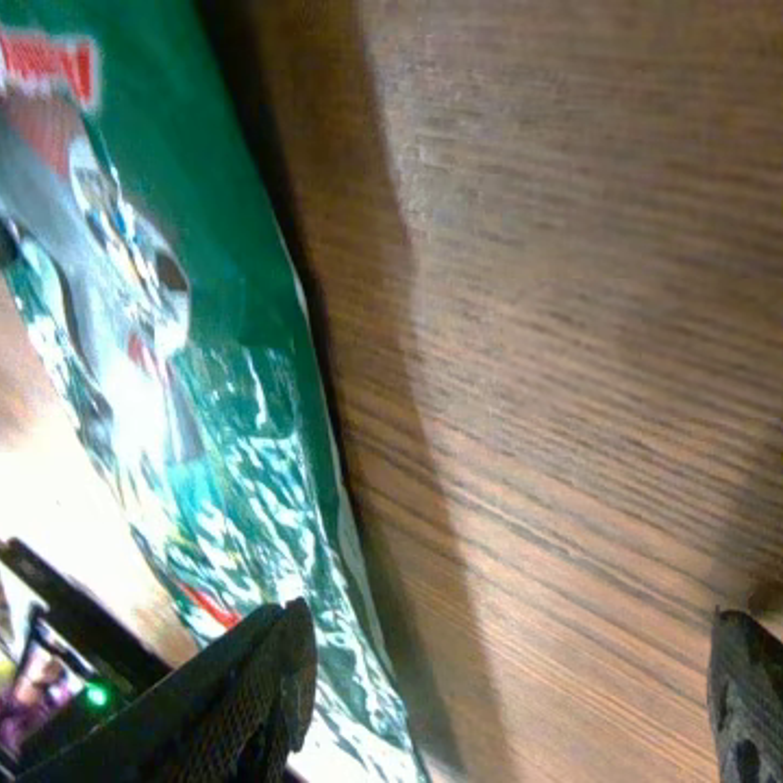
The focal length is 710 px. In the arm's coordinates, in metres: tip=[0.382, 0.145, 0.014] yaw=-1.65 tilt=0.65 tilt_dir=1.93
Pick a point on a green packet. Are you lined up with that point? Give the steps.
Green packet: at (118, 131)
Where the gripper would land if lowered vertically: (576, 541)
Gap right in the image ≈ -0.076 m
Gap up in the image ≈ 0.050 m
Image right, in the arm's axes = (cos(yaw), sin(yaw)) = (cos(-1.65), sin(-1.65)) = (-0.079, -0.997)
Image up, in the arm's axes = (-sin(yaw), cos(yaw)) = (0.997, -0.079)
Move = gap right × image right + gap up × image up = -0.076 × (-0.079, -0.997) + 0.050 × (0.997, -0.079) = (0.056, 0.072) m
Target = tip + move = (0.382, 0.145) + (0.056, 0.072) = (0.438, 0.217) m
Length of the move = √(0.056² + 0.072²) = 0.091 m
Lined up (within 0.02 m)? 0.091 ≥ 0.02, so no
